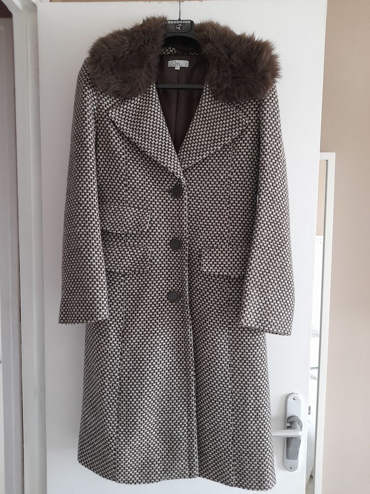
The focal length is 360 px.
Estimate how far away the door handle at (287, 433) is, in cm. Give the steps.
Opposite edges: (295, 393), (286, 470)
Physical span ≈ 20.5 cm
Span in the image = √((295 - 286)² + (470 - 393)²) = 78 px
Distance = focal length · physical span / span in the image = 360 · 20.5 / 78 = 94.6 cm
